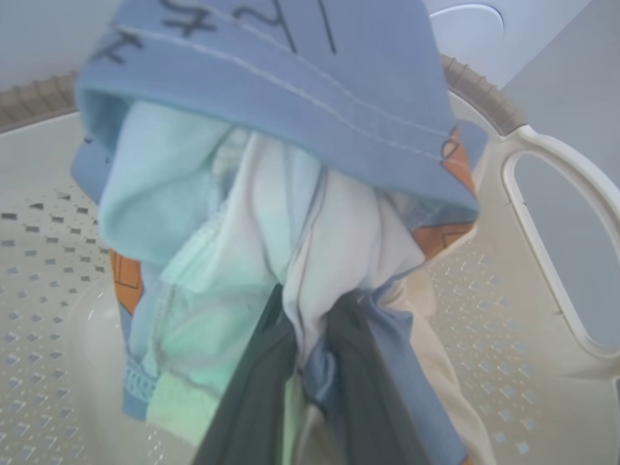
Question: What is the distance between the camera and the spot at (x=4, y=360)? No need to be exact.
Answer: Approximately 16 cm.

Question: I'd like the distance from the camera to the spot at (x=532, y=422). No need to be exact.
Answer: Approximately 14 cm.

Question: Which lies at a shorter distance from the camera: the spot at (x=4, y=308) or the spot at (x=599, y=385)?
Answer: The spot at (x=599, y=385).

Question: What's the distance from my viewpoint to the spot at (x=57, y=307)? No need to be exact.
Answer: Approximately 17 cm.

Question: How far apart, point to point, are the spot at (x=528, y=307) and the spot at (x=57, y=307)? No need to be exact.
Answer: Approximately 23 cm.

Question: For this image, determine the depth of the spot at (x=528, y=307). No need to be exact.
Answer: Approximately 13 cm.

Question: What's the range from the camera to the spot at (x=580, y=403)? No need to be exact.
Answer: Approximately 12 cm.

